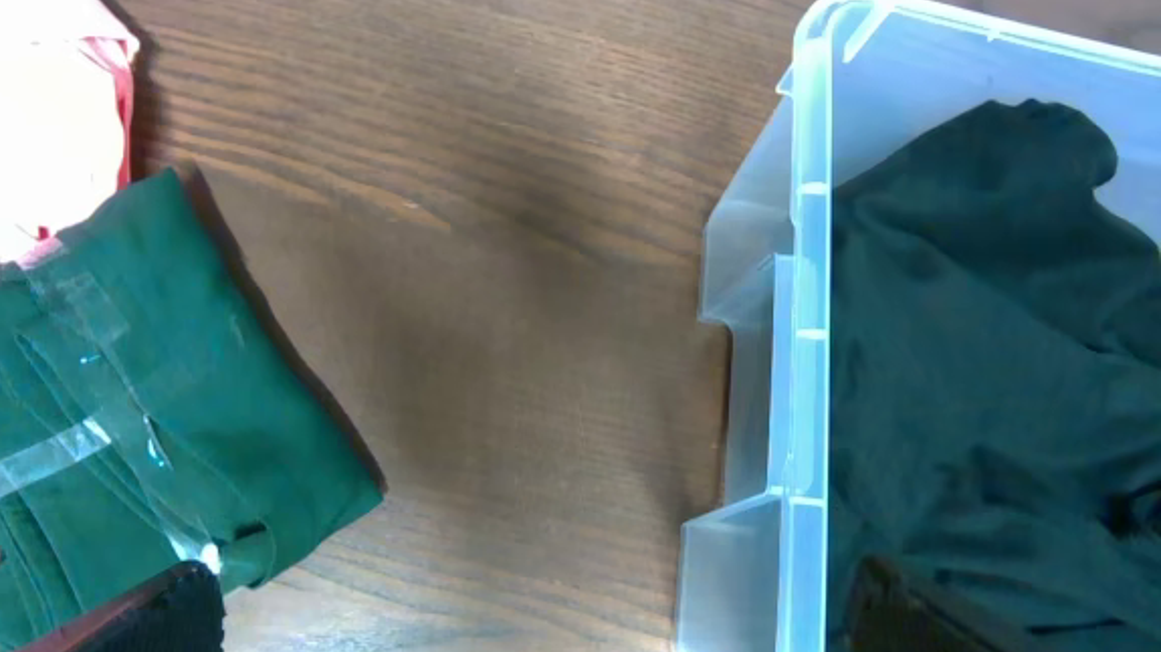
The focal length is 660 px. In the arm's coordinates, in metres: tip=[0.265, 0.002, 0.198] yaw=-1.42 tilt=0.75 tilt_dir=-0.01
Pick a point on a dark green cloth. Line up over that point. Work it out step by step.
Dark green cloth: pixel (1050, 406)
Going straight down, the gripper lands at: (446, 563)
Gap right in the picture ≈ 0.203 m
Gap up in the picture ≈ 0.055 m
Picture right, in the arm's axes = (cos(yaw), sin(yaw)) = (cos(-1.42), sin(-1.42)) = (0.150, -0.989)
Picture up, in the arm's axes = (-sin(yaw), cos(yaw)) = (0.989, 0.150)
Move = gap right × picture right + gap up × picture up = 0.203 × (0.150, -0.989) + 0.055 × (0.989, 0.150) = (0.085, -0.193) m
Target = tip + move = (0.265, 0.002) + (0.085, -0.193) = (0.350, -0.191) m
Distance to move = √(0.085² + (-0.193)²) = 0.211 m
Lined up before moving (within 0.02 m)? 0.211 ≥ 0.02, so no
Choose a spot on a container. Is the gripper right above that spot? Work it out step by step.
Container: pixel (859, 116)
Going straight down, the gripper lands at: (446, 563)
Gap right in the picture ≈ 0.155 m
Gap up in the picture ≈ 0.176 m
Picture right, in the arm's axes = (cos(yaw), sin(yaw)) = (cos(-1.42), sin(-1.42)) = (0.150, -0.989)
Picture up, in the arm's axes = (-sin(yaw), cos(yaw)) = (0.989, 0.150)
Move = gap right × picture right + gap up × picture up = 0.155 × (0.150, -0.989) + 0.176 × (0.989, 0.150) = (0.197, -0.127) m
Target = tip + move = (0.265, 0.002) + (0.197, -0.127) = (0.462, -0.125) m
Distance to move = √(0.197² + (-0.127)²) = 0.234 m
Lined up (within 0.02 m)? 0.234 ≥ 0.02, so no
